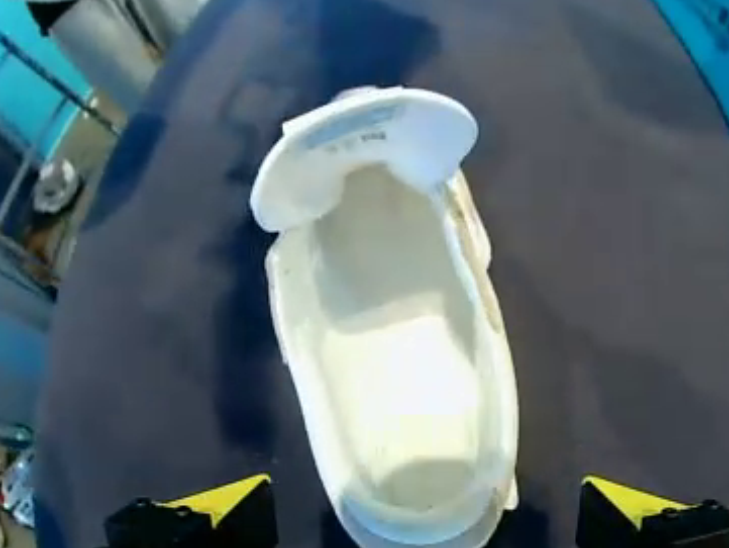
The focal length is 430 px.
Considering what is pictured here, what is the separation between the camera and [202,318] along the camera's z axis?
28.7 centimetres

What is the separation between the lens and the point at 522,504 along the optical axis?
0.20m

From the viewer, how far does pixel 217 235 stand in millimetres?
316

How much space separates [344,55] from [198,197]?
19.9 centimetres

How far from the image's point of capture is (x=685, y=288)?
231 mm

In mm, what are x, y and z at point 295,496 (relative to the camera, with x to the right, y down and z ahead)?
(-44, 128, 224)

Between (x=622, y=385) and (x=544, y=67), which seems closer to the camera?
(x=622, y=385)

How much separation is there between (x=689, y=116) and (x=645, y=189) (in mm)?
128

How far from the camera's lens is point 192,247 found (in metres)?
0.32

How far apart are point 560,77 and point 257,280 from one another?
0.31 meters

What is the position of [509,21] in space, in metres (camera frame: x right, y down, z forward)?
(0.144, -0.281, 0.386)

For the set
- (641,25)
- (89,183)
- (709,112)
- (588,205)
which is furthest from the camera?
(89,183)

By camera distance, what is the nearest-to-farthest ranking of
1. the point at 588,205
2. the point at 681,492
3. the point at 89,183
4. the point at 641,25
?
the point at 681,492 → the point at 588,205 → the point at 641,25 → the point at 89,183

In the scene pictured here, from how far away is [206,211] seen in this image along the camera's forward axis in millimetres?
330

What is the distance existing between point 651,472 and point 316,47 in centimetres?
47.6

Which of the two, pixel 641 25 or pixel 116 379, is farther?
pixel 641 25

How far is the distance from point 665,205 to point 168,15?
49.83 inches

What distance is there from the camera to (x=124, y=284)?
0.32 metres

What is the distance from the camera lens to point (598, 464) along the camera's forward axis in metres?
0.20

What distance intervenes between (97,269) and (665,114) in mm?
530

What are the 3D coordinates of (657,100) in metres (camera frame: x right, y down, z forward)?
(0.265, -0.177, 0.309)

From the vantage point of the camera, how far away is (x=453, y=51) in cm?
37.0

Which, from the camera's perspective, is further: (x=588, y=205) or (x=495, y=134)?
(x=495, y=134)
